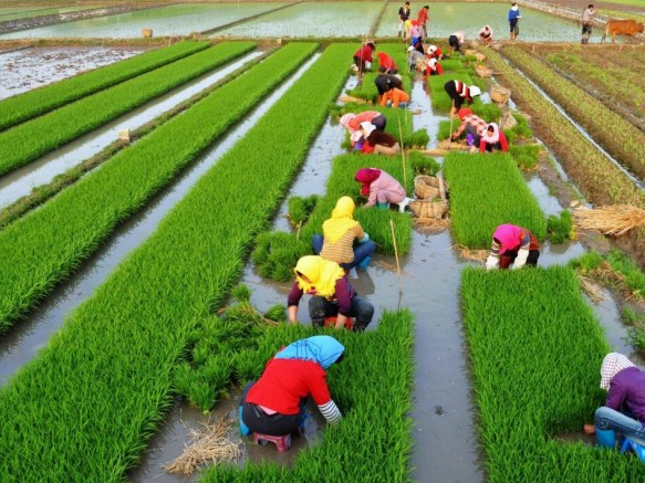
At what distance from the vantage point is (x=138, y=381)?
3.91m

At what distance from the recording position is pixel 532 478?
2948 millimetres

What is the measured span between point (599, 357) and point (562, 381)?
452mm

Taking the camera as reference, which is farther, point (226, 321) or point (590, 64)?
point (590, 64)

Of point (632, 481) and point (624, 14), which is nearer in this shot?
point (632, 481)

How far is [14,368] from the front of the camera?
14.5 ft

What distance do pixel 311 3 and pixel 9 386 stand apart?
128 ft

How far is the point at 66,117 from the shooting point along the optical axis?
11.0m

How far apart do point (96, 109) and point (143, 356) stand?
884 cm

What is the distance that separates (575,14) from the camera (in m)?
27.4

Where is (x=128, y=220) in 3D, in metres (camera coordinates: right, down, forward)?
(-2.33, -0.25, 6.87)

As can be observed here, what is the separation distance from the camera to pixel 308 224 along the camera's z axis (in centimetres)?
604

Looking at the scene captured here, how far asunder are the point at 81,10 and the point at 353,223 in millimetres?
38680

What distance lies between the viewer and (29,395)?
3.86 metres

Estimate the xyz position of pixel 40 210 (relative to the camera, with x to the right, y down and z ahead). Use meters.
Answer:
(-3.30, -0.37, 6.79)

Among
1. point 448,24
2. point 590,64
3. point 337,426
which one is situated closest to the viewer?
point 337,426

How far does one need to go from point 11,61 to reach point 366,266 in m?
18.5

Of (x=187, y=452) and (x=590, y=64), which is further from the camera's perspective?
(x=590, y=64)

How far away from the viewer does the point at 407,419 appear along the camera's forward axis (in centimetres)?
349

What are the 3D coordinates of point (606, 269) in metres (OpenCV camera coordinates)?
(2.80, 0.27, 5.18)

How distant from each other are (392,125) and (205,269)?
212 inches

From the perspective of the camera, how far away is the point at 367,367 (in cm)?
389

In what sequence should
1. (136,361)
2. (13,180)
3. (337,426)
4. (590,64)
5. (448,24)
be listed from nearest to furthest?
1. (337,426)
2. (136,361)
3. (13,180)
4. (590,64)
5. (448,24)
